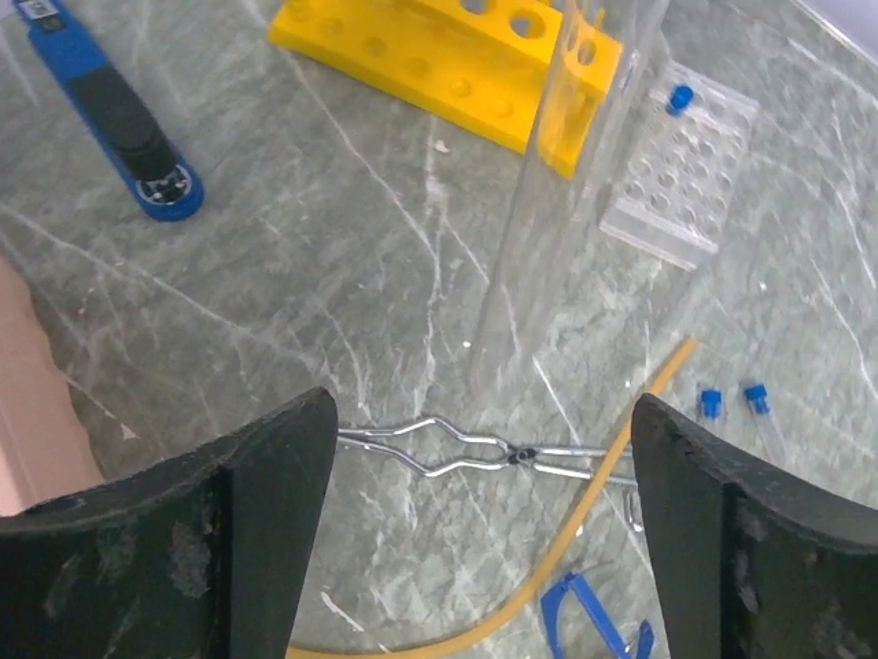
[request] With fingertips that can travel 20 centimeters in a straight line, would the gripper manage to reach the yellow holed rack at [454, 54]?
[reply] Nope.
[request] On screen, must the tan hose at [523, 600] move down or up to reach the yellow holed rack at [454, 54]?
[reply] Up.
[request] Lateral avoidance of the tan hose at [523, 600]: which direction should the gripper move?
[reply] Left.
